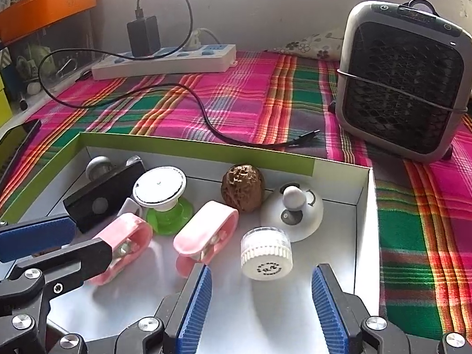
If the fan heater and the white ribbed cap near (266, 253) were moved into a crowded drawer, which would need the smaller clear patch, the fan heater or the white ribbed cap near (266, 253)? the white ribbed cap
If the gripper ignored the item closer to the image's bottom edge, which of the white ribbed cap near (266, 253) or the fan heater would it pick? the fan heater
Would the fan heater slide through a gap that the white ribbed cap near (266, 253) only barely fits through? no
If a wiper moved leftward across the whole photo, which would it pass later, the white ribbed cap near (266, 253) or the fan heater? the white ribbed cap
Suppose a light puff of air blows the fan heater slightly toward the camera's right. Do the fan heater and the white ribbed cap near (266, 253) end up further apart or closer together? further apart
